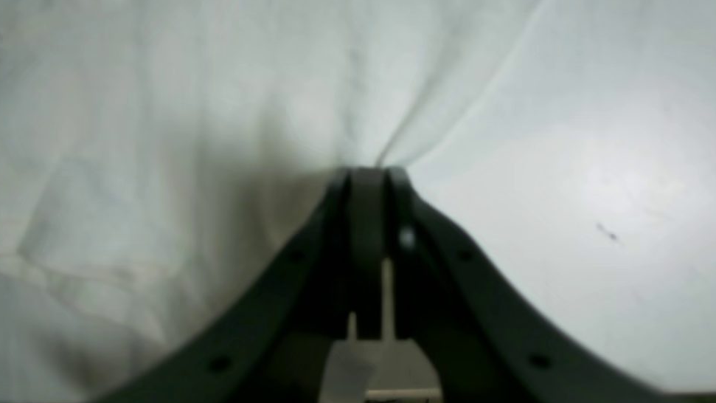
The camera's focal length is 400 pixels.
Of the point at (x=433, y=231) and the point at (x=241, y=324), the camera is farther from the point at (x=433, y=231).
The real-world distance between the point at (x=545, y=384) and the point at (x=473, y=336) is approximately 15 mm.
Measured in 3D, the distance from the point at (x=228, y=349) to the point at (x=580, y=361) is 52 mm.
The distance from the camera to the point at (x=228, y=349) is 62 mm.
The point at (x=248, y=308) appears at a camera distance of 71 mm.
